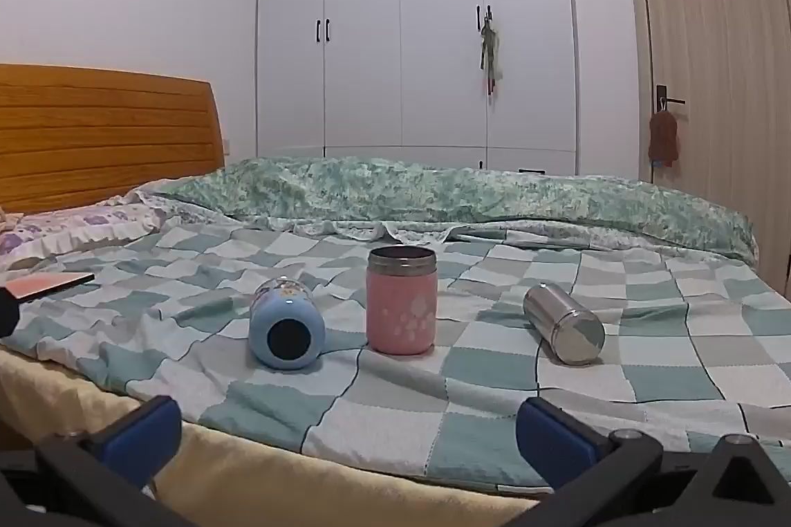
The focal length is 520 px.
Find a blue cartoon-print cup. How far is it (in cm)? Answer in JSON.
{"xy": [285, 324], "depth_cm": 51.3}
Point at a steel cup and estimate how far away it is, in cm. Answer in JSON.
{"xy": [563, 324], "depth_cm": 52.5}
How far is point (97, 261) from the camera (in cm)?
108.1
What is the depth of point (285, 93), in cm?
263.4
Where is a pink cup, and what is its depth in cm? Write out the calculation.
Pixel: (402, 300)
Endpoints: (366, 300), (437, 300)
Apparent size = 437 − 366 = 71 px
Real size ≈ 7.9 cm
Distance from the camera = focal length × real size / apparent size = 520 × 7.9 / 71 = 57.9 cm
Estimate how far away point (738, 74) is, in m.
1.680
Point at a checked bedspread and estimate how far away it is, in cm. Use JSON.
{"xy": [659, 353], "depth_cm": 51.1}
